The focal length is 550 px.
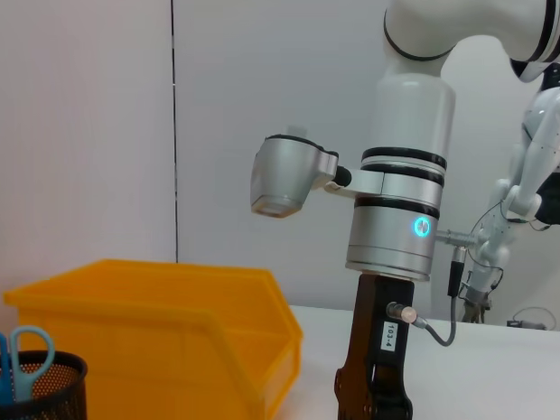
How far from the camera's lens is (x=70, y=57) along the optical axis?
62.7 centimetres

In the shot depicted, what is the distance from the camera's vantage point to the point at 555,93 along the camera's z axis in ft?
6.10

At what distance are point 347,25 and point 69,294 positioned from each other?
0.53m

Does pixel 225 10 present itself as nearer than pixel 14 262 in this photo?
No

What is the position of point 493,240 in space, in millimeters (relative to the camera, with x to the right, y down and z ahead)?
(723, 104, 1884)

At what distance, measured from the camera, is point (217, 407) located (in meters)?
0.41

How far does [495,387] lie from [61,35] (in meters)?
0.59

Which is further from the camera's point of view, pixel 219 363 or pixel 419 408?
pixel 419 408

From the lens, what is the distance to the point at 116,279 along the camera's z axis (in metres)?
0.56

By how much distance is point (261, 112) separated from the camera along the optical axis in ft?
2.76

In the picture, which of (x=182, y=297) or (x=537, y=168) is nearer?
(x=182, y=297)

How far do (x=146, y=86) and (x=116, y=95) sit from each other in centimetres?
7.9

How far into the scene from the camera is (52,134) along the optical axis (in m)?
0.60

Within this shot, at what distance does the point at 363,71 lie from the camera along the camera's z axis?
79.7cm

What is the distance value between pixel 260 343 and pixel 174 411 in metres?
0.12

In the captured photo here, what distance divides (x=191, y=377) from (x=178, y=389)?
0.053 ft

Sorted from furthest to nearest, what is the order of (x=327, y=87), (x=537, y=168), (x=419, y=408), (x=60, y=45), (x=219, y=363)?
(x=537, y=168) → (x=327, y=87) → (x=60, y=45) → (x=419, y=408) → (x=219, y=363)

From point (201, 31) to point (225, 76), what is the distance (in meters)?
0.08

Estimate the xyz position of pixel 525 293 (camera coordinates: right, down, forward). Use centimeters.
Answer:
(92.7, 31.5, 211.1)

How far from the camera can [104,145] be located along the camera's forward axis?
2.277 feet

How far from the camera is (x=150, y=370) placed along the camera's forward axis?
421 millimetres

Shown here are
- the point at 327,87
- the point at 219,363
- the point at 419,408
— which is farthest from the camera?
the point at 327,87

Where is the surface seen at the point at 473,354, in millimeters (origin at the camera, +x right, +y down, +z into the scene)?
(220, 165, 634)
